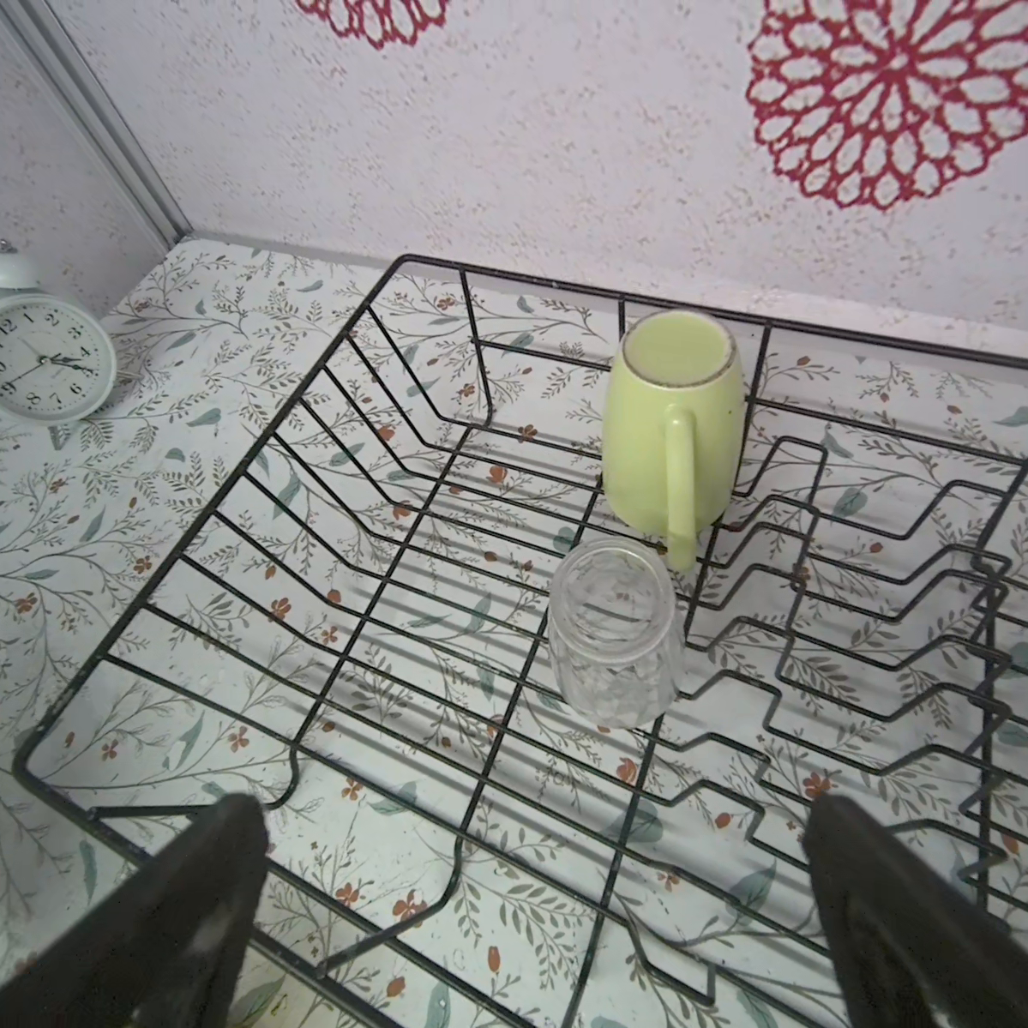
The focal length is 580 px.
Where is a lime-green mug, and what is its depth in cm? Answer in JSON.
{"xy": [673, 416], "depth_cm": 28.2}
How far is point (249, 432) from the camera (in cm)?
49.7
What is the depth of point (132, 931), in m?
0.066
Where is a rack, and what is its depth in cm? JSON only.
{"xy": [993, 652], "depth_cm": 31.7}
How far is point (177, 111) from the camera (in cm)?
58.1
